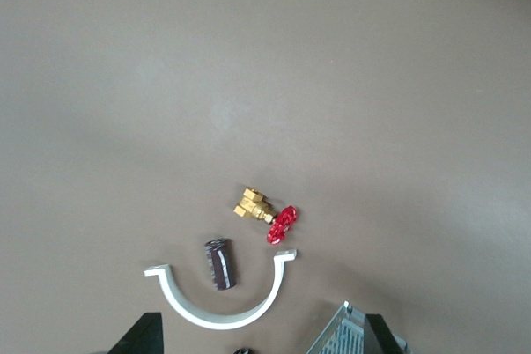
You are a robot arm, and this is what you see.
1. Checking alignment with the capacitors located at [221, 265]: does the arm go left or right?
left
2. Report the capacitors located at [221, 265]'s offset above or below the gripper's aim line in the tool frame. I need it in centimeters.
down by 3.9
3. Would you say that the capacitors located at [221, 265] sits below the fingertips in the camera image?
no
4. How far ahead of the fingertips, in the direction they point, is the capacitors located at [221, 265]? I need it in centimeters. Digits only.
26.3
